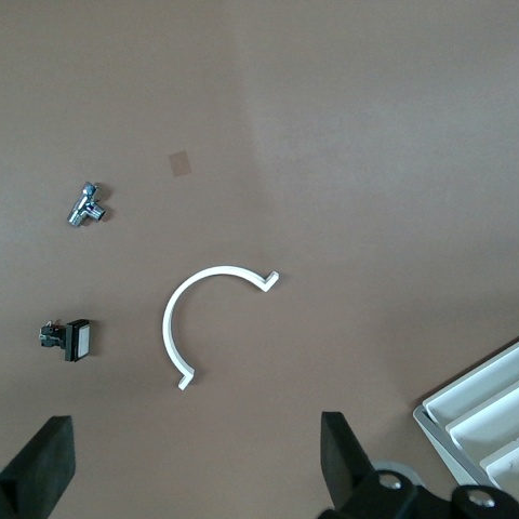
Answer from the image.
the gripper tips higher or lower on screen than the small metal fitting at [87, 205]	lower
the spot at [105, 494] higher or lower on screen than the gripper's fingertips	lower
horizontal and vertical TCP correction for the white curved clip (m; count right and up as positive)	[0.056, 0.004]
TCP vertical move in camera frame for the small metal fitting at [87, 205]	up
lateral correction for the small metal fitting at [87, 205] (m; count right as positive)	-0.170
